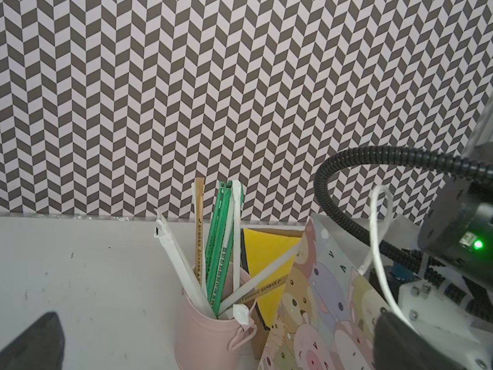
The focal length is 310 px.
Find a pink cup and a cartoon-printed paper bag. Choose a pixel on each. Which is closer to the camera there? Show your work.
Pink cup: at (210, 339), depth ≈ 37.6 cm
Cartoon-printed paper bag: at (334, 316), depth ≈ 23.1 cm
Comparison: 23.1 < 37.6
Closer to the camera: cartoon-printed paper bag
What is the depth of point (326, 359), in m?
0.080
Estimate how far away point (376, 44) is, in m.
0.632
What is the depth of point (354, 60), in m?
0.638
